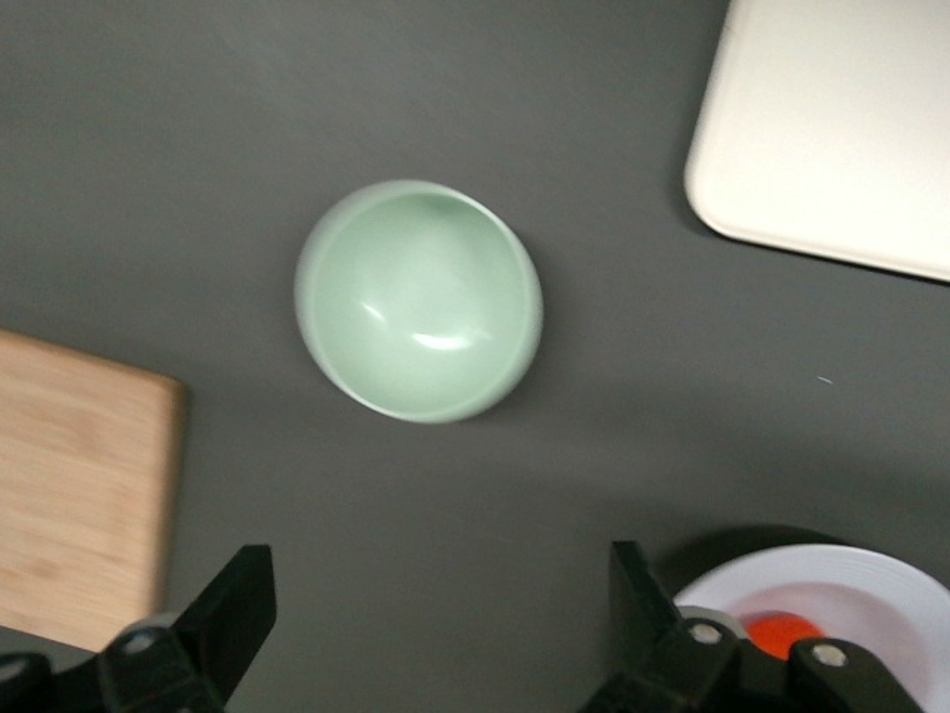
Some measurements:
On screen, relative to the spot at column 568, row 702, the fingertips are higher.
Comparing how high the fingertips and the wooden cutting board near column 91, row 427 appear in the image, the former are lower.
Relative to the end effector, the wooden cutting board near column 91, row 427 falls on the left.
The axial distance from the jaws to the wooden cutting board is 0.24 m.
